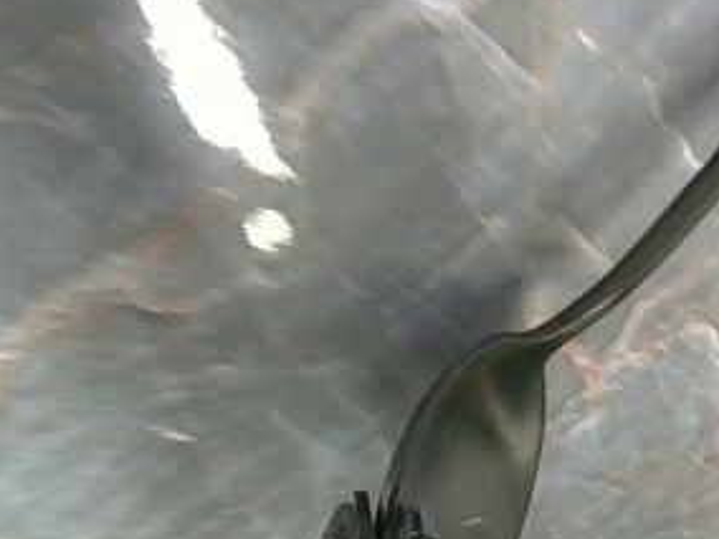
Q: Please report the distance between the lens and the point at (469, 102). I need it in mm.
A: 152mm
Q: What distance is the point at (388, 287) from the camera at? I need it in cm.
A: 16.0cm
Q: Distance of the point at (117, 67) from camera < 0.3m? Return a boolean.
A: true
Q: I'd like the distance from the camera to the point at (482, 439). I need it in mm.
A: 164mm
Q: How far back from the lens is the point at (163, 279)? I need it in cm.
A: 14.6cm
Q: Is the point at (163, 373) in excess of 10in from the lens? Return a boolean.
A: false
